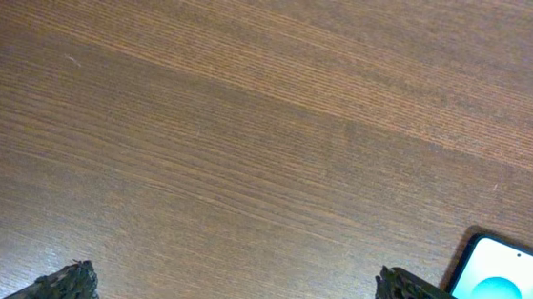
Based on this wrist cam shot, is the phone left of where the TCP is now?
No
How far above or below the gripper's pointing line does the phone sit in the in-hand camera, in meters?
Down 0.128 m
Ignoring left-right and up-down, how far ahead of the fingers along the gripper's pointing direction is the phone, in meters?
0.126 m
